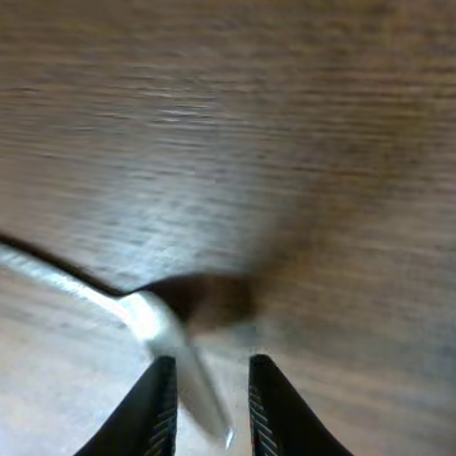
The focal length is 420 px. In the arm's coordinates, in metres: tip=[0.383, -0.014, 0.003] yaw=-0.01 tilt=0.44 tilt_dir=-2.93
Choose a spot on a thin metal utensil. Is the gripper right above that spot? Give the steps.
Thin metal utensil: pixel (140, 307)
Where the gripper would land: (232, 343)
Gap right in the image ≈ -0.026 m
Gap up in the image ≈ 0.004 m
Image right, in the arm's axes = (cos(yaw), sin(yaw)) = (cos(-0.01), sin(-0.01)) = (1.000, -0.010)
Image up, in the arm's axes = (-sin(yaw), cos(yaw)) = (0.010, 1.000)
Move = gap right · image right + gap up · image up = -0.026 · (1.000, -0.010) + 0.004 · (0.010, 1.000) = (-0.026, 0.004) m
Target = tip + move = (0.383, -0.014) + (-0.026, 0.004) = (0.357, -0.010) m
Length of the move = √((-0.026)² + 0.004²) = 0.026 m
Lined up (within 0.02 m)? 0.026 ≥ 0.02, so no
